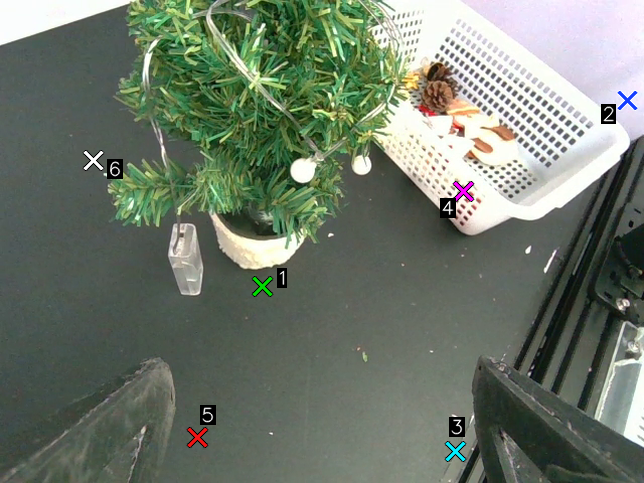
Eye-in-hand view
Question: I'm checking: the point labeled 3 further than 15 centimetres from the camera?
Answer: Yep.

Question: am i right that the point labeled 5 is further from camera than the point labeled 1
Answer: Nope.

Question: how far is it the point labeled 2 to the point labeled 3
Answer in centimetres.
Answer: 67.6

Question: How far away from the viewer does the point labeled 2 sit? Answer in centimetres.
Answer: 67.3

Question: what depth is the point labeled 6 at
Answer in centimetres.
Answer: 43.6

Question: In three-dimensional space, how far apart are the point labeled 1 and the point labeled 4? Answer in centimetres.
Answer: 23.7

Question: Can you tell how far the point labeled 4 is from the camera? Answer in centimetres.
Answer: 42.9

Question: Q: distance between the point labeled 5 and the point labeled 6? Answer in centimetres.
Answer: 31.5

